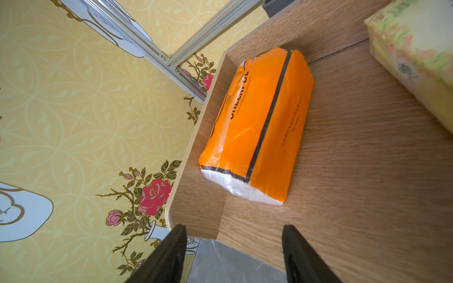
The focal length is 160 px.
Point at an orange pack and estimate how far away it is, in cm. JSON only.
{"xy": [257, 127], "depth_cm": 14.5}
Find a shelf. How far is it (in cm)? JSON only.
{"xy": [367, 171], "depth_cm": 13.9}
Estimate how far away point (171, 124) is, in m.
0.637
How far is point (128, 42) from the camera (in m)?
0.528
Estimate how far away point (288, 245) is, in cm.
9.0
